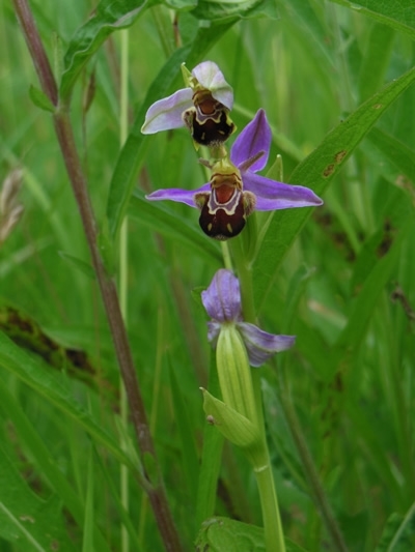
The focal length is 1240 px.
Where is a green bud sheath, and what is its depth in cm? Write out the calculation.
Location: (234, 373)
Edge pixels: (224, 323), (255, 426)
Apparent span = sqrt((255 - 224)^2 + (426 - 323)^2) = 108 px
Actual span: about 1.9 cm
Depth = focal length * actual span / apparent span = 1240 * 1.9 / 108 = 21.8 cm
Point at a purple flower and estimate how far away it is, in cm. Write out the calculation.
Location: (240, 186)
Edge pixels: (148, 199), (267, 160)
Apparent span = sqrt((267 - 148)^2 + (199 - 160)^2) = 125 px
Actual span: about 2.2 cm
Depth = focal length * actual span / apparent span = 1240 * 2.2 / 125 = 21.8 cm
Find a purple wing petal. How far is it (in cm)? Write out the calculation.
Location: (278, 194)
Edge pixels: (243, 183), (321, 204)
Apparent span = sqrt((321 - 243)^2 + (204 - 183)^2) = 81 px
Actual span: about 1.4 cm
Depth = focal length * actual span / apparent span = 1240 * 1.4 / 81 = 21.4 cm
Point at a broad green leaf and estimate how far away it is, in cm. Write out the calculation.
Location: (136, 136)
Edge pixels: (111, 235), (202, 28)
Apparent span = sqrt((202 - 111)^2 + (235 - 28)^2) = 226 px
Actual span: about 4.8 cm
Depth = focal length * actual span / apparent span = 1240 * 4.8 / 226 = 26.3 cm
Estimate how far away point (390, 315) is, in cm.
32.3
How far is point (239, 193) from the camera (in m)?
0.213
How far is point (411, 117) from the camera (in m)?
0.303
